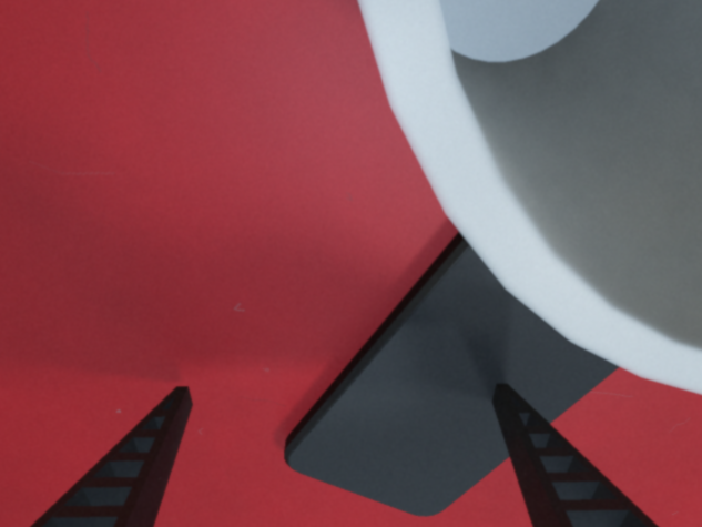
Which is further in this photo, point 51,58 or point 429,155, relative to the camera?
point 51,58

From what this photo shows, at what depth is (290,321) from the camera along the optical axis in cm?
13.3

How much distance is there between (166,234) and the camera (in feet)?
0.385

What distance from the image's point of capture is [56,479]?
0.546ft

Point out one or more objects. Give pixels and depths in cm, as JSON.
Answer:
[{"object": "phone", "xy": [438, 389], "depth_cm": 13.7}]

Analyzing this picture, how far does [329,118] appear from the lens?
10.4cm

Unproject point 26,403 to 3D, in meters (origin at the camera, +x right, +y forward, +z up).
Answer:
(-0.107, 0.146, -0.046)

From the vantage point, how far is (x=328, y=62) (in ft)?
0.321

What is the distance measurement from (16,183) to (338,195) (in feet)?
0.259

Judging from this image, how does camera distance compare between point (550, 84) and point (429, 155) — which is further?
point (550, 84)

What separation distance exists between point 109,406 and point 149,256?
0.062m

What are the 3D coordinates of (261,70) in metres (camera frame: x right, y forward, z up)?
(-0.020, 0.098, 0.042)

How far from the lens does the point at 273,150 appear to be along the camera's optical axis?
10.7 centimetres

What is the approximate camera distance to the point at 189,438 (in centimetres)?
15.7

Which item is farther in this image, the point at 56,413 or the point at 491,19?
the point at 56,413

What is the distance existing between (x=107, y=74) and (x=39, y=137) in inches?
0.92

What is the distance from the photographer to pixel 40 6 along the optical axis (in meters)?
0.091

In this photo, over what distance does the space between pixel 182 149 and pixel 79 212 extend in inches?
1.30
